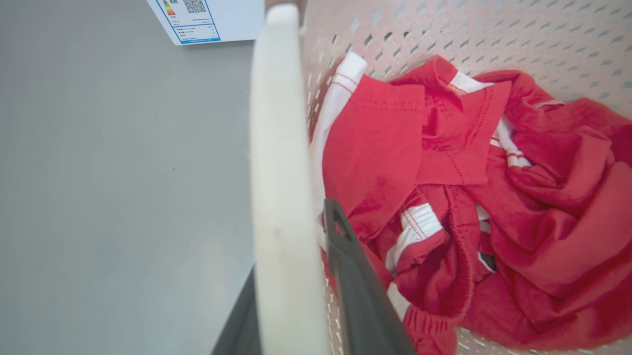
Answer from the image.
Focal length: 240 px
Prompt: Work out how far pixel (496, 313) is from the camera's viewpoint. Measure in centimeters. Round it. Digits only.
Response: 15

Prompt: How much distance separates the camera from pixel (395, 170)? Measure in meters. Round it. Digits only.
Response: 0.14

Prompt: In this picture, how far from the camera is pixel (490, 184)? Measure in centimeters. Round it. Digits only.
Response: 16

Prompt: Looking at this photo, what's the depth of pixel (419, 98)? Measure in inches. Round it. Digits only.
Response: 5

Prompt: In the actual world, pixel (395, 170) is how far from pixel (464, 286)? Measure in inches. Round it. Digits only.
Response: 3

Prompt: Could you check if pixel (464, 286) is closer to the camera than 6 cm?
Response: nope

